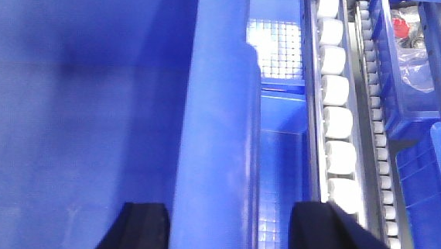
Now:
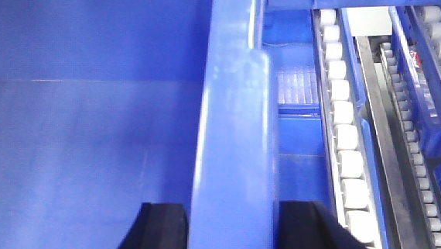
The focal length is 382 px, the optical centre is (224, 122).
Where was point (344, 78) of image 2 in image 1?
[341, 78]
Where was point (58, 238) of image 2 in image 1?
out of view
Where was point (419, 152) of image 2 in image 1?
[382, 131]
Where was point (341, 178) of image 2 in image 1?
hidden
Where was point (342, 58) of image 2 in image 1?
[340, 45]
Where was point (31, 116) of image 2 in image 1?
out of view
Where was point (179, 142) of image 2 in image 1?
hidden
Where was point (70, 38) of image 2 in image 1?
out of view
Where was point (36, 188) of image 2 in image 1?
out of view
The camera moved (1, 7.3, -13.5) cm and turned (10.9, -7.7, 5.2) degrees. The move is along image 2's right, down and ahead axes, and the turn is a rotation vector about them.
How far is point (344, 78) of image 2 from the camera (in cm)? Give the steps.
Match in image 1: (341, 78)
Lens distortion: small
With the camera's turn undone = (341, 78) rotated by (-10.9, 7.7, -5.2) degrees = (398, 137)
Shift in y = 137 − 78 = 59 px
Pixels from centre = 137 − 122 = 15 px
Depth = (focal length × move down − pixels from centre × move ahead) ÷ shift = (382 × 7.3 − 15 × (-13.5)) ÷ 59 = (2788.6 − (-202.5)) ÷ 59 = 2991.1 ÷ 59 = 50.7 cm
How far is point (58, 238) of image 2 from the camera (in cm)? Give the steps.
Match in image 1: out of view, so can't triangulate
Depth ≈ 27.1 cm
